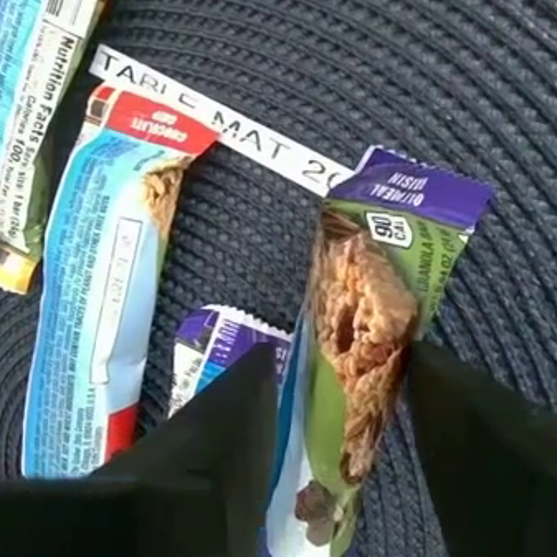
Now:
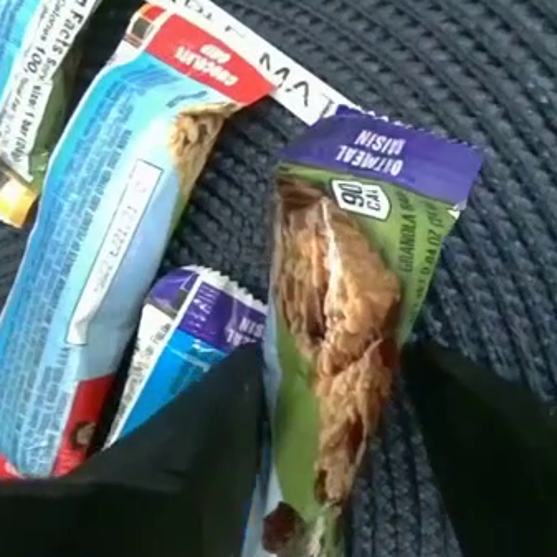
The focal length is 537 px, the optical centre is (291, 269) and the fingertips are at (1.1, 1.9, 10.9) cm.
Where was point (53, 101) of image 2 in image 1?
[37, 182]
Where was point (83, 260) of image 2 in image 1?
[91, 311]
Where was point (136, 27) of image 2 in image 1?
[93, 108]
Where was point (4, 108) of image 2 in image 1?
out of view
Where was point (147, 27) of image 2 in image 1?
[103, 106]
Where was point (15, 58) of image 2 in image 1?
out of view
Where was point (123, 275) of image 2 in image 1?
[127, 316]
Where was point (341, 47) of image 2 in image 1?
[279, 97]
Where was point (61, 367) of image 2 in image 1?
[91, 406]
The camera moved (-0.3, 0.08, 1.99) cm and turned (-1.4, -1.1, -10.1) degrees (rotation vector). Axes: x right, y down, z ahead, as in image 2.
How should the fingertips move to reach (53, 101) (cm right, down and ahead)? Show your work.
In image 1: (37, 182)
Lens distortion: small
Corrected for the turn = (37, 182) rotated by (1.4, 1.1, 10.1) degrees = (68, 127)
Parallax in y = 127 - 101 = 26 px
Pixels from centre = 127 - 269 = -142 px
Depth = (focal length * move down - pixels from centre * move ahead) / parallax = (537 * 0.08 - (-142) * 1.99) / 26 = (42.96 - (-282.58)) / 26 = 325.54 / 26 = 12.5 cm
Right of the camera = (x - centre x) * depth / focal length = (53 - 291) * 12.5 / 537 = -5.5 cm
Down from the camera = (y - centre y) * depth / focal length = (101 - 269) * 12.5 / 537 = -3.9 cm
Offset = (right, down, depth) - fingertips = (-5.5, -3.9, 12.5) - (1.1, 1.9, 10.9) = (-6.6, -5.8, 1.6) cm
Would closing now pinch that exact spot? no
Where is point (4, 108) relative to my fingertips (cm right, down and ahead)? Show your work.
In image 1: out of view, so can't triangulate
Estimated depth ~ 12.4 cm
Right of the camera = (x - centre x) * depth / focal length = (4 - 291) * 12.4 / 537 = -6.6 cm
Down from the camera = (y - centre y) * depth / focal length = (108 - 269) * 12.4 / 537 = -3.7 cm
Offset = (right, down, depth) - fingertips = (-6.6, -3.7, 12.4) - (1.1, 1.9, 10.9) = (-7.7, -5.6, 1.5) cm
Would closing now pinch that exact spot? no
